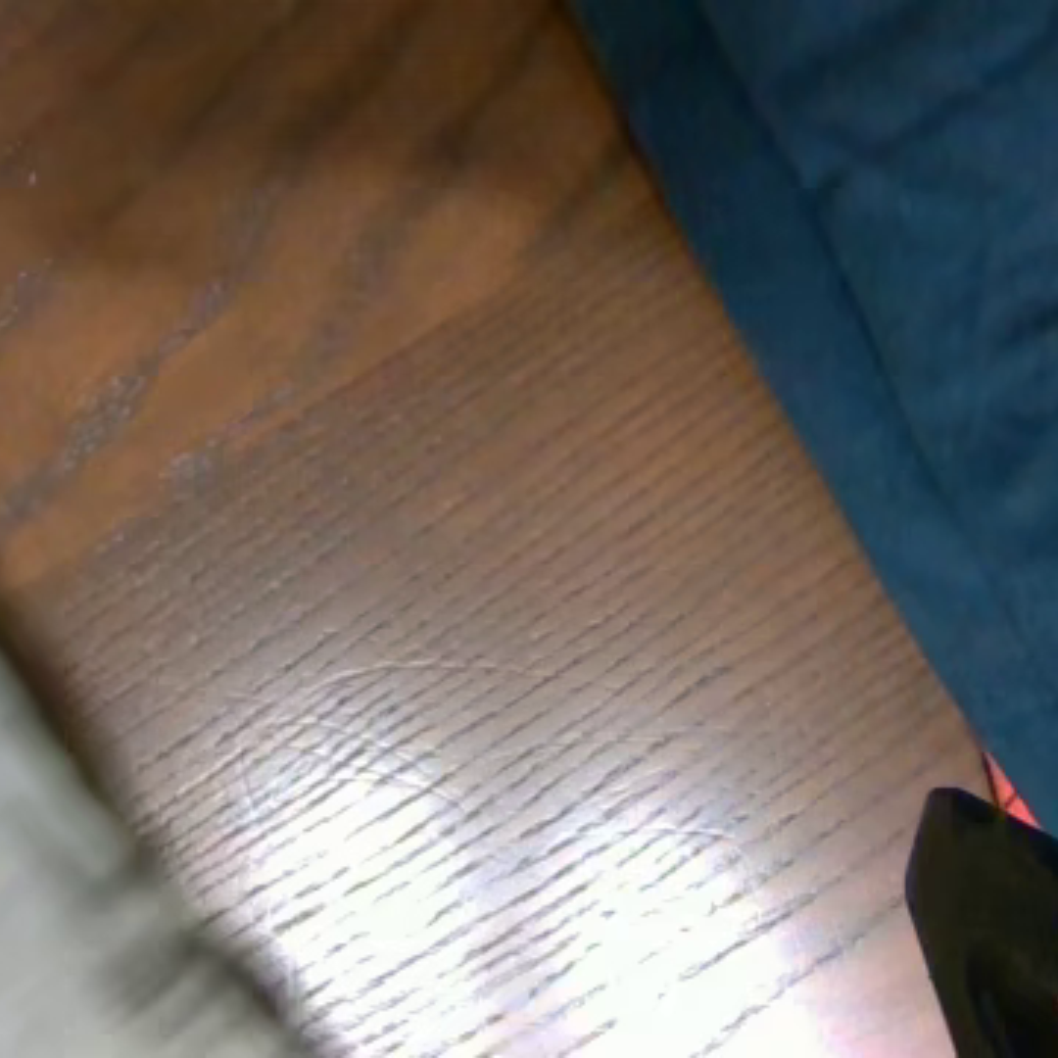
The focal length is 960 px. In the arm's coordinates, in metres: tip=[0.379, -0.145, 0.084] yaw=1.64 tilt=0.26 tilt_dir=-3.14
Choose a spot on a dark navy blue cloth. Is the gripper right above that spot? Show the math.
Dark navy blue cloth: at (1024, 204)
Spot straight below the gripper: (426, 625)
Error right in the image ≈ 0.101 m
Error up in the image ≈ 0.077 m
Image right, in the arm's axes = (cos(yaw), sin(yaw)) = (cos(1.64), sin(1.64)) = (-0.069, 0.998)
Image up, in the arm's axes = (-sin(yaw), cos(yaw)) = (-0.998, -0.069)
Move = error right × image right + error up × image up = 0.101 × (-0.069, 0.998) + 0.077 × (-0.998, -0.069) = (-0.084, 0.095) m
Target = tip + move = (0.379, -0.145) + (-0.084, 0.095) = (0.295, -0.050) m
Length of the move = √((-0.084)² + 0.095²) = 0.127 m
Lined up (within 0.02 m)? 0.127 ≥ 0.02, so no
